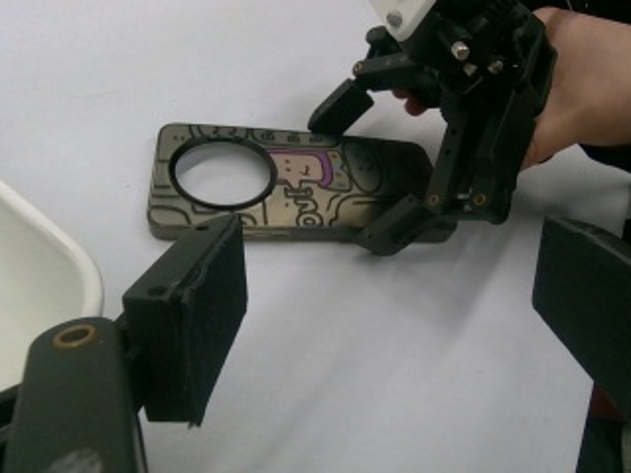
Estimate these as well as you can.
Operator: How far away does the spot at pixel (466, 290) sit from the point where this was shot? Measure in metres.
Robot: 0.228
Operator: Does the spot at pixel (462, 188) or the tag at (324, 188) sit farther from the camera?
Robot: tag at (324, 188)
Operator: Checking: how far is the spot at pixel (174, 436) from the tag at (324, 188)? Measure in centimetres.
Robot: 14.1
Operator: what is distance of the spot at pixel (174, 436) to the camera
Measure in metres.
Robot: 0.160
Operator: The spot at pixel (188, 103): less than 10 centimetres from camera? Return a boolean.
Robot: false
